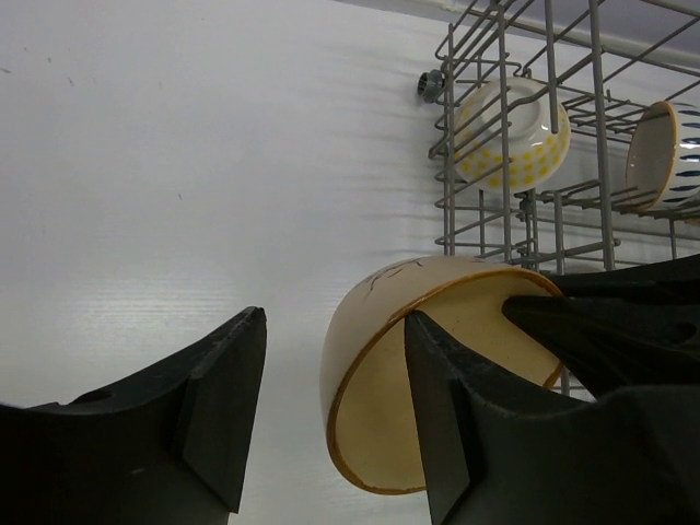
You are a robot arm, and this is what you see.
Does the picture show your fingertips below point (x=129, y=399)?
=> Nope.
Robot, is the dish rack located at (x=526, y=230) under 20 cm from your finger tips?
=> Nope.
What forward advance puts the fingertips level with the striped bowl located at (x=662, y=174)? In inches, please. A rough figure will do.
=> 10 in.
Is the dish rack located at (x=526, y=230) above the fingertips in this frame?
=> Yep.
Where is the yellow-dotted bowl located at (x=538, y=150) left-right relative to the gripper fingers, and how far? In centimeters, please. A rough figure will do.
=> 18 cm right.
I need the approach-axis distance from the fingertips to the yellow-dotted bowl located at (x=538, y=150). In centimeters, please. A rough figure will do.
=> 25 cm.
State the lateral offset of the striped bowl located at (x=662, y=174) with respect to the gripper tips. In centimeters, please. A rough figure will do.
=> 31 cm right.
